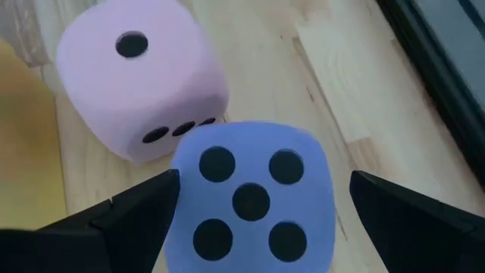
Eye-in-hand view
Is the purple die at 253,226 less than 5 centimetres away from the gripper tips or not? Yes.
Would lining up on the yellow tray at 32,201 mean heading right? No.
Give me the side offset to the pink die at 142,76, measured from the fingertips. Left: 6.3 centimetres.
How far forward until the jaws are level with the yellow tray? 2.5 centimetres.
